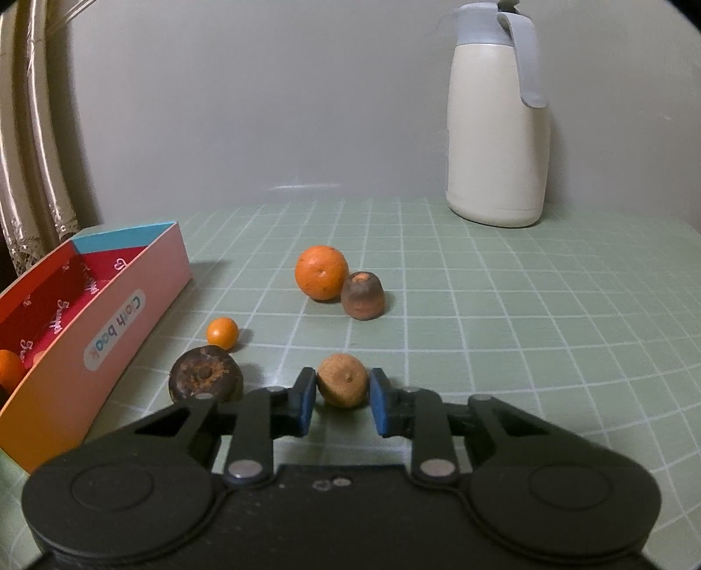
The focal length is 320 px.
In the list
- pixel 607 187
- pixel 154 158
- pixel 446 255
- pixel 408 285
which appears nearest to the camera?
pixel 408 285

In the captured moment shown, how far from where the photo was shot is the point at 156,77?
40.9 centimetres

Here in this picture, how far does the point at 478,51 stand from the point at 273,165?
0.345m

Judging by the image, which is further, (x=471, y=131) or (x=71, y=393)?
(x=471, y=131)

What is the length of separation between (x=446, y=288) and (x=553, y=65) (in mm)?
408

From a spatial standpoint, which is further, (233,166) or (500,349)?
(233,166)

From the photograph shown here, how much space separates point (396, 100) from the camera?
39.7 cm

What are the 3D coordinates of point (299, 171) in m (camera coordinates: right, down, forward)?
(-0.067, -0.196, 0.478)

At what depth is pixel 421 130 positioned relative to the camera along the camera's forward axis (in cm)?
41.4

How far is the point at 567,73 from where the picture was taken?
1.017 ft

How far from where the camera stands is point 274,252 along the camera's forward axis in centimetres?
32.6

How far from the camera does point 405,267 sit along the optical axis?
28.2cm

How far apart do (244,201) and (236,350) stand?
38.2 centimetres

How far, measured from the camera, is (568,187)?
40.5 centimetres

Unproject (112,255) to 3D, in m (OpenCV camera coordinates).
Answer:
(-0.248, -0.046, 0.286)

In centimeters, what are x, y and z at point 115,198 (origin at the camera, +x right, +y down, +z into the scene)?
(-48.8, -21.4, 55.3)

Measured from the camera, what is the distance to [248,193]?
51.0 centimetres

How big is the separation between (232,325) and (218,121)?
41.2cm

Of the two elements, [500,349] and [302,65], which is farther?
[302,65]

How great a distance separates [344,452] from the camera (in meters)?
0.141

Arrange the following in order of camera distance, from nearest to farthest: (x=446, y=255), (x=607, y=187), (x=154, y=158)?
(x=446, y=255) < (x=607, y=187) < (x=154, y=158)

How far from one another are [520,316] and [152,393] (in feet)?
0.838

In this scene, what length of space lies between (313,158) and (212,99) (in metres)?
0.204
